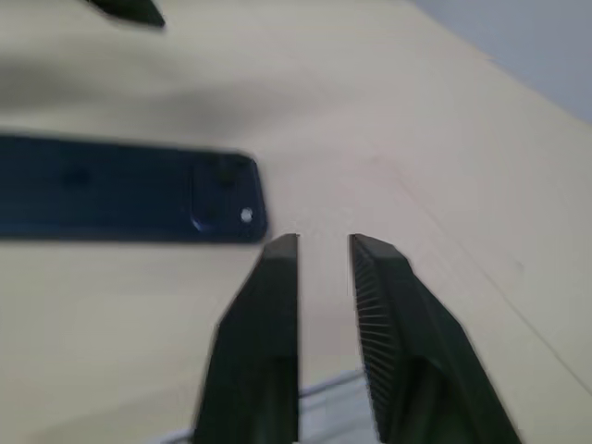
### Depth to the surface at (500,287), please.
around 9in

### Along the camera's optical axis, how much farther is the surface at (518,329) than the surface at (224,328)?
around 5in

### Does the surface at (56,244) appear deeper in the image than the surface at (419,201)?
no

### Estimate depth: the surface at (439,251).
around 9in

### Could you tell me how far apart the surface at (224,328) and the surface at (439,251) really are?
around 8in

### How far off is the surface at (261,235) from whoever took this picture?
around 8in

